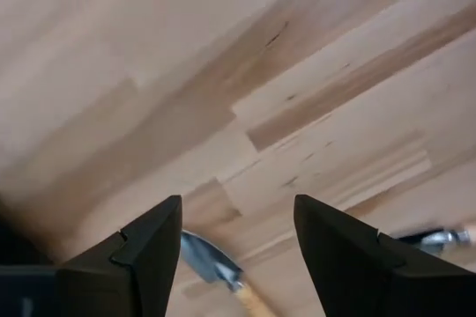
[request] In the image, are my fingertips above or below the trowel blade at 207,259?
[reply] above
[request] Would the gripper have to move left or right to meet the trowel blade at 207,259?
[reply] left
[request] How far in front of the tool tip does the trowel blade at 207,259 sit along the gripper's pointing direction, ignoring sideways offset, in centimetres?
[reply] around 12.0 cm
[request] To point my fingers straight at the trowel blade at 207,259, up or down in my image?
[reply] down
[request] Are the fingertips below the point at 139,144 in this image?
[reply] yes
